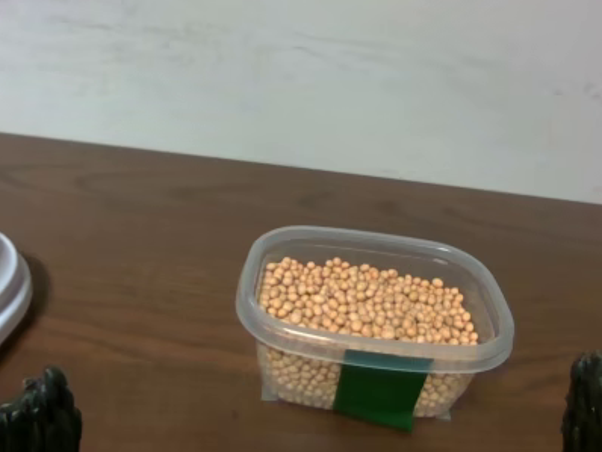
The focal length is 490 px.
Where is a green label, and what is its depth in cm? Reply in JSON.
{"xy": [377, 396], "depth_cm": 27.9}
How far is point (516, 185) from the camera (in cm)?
64.5
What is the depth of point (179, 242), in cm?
44.4
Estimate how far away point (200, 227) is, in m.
0.471
